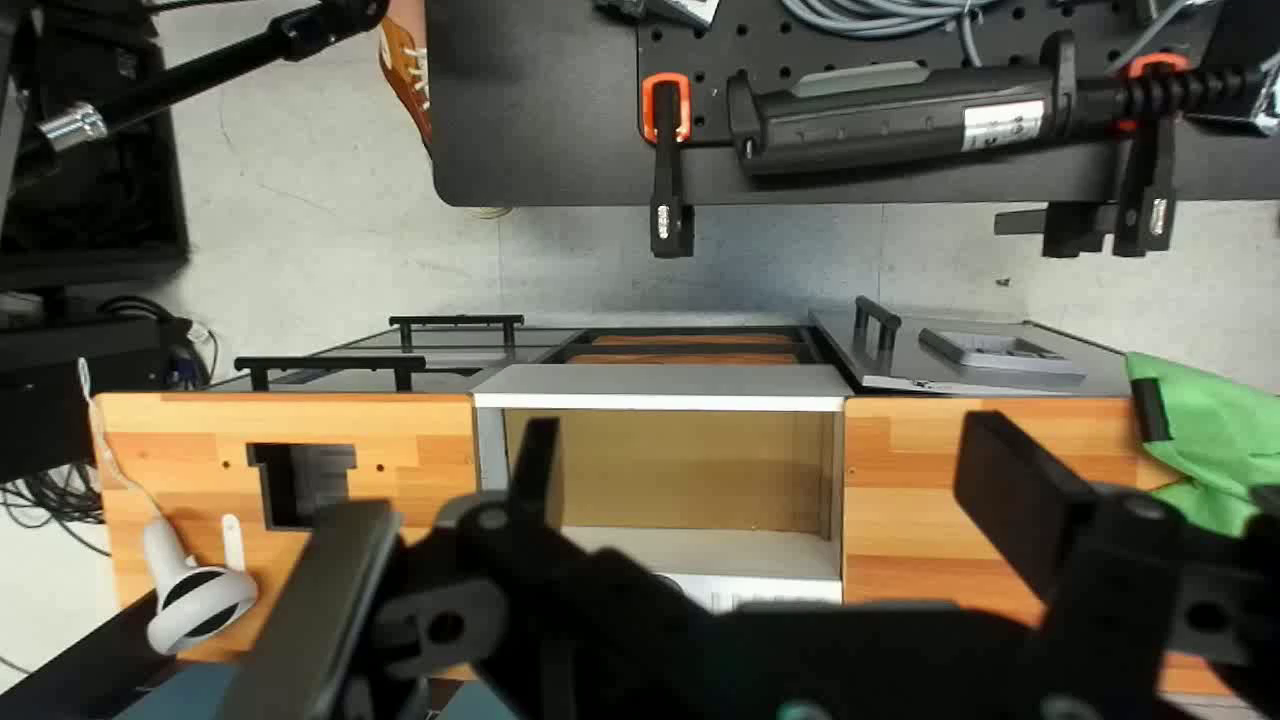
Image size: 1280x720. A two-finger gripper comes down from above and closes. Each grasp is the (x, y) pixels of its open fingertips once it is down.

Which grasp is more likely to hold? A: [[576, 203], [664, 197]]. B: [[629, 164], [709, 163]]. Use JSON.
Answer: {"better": "B", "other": "finger_hits_object"}

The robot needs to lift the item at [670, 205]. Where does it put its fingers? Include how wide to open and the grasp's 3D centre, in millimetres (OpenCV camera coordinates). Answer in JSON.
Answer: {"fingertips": [[642, 166], [696, 163]], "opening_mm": 34, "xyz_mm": [18, -125, 464]}

